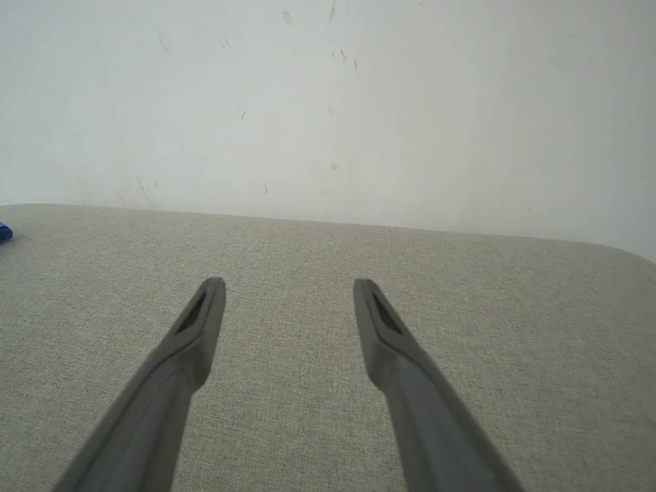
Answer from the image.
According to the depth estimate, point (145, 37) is 49.1 cm from the camera.
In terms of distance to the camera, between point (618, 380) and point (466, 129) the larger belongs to point (466, 129).
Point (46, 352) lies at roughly 25.2 cm from the camera.
